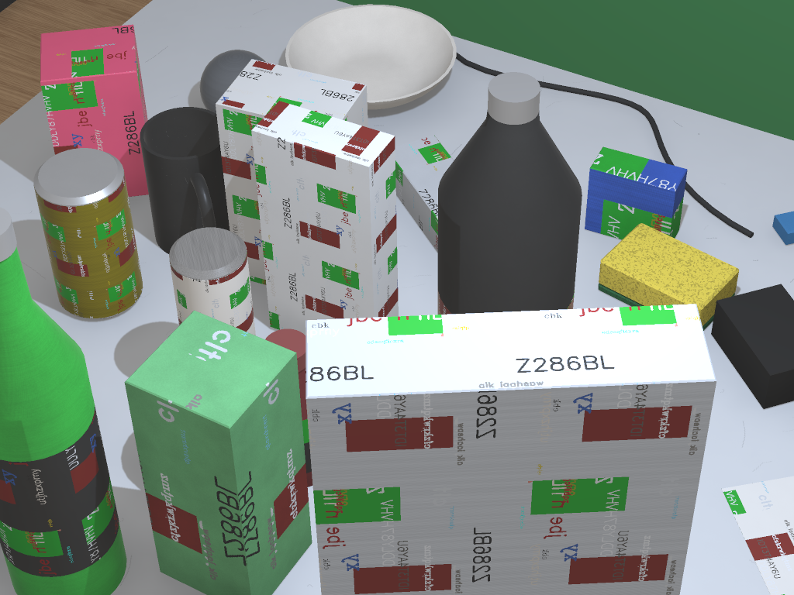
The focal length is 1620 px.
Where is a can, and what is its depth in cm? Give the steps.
Pixel: (89, 232)
Edges: (73, 149), (106, 317)
Size in pixels = sqrt((106 - 73)^2 + (317 - 149)^2) = 171 px
True size ≈ 13.3 cm
Distance from the camera = focal length * true size / size in pixels = 1620 * 13.3 / 171 = 126.0 cm
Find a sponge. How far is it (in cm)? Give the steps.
Pixel: (665, 273)
Edges: (610, 252), (716, 301)
Size in pixels = sqrt((716 - 610)^2 + (301 - 252)^2) = 117 px
True size ≈ 9.1 cm
Distance from the camera = focal length * true size / size in pixels = 1620 * 9.1 / 117 = 126.0 cm
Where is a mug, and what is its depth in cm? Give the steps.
Pixel: (184, 180)
Edges: (147, 184), (222, 172)
Size in pixels = sqrt((222 - 147)^2 + (184 - 172)^2) = 76 px
True size ≈ 6.0 cm
Distance from the camera = focal length * true size / size in pixels = 1620 * 6.0 / 76 = 127.9 cm
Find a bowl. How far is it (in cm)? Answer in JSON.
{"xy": [376, 51], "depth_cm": 149.8}
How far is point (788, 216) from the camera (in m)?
1.30
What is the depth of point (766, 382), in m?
1.15
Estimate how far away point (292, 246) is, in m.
1.16
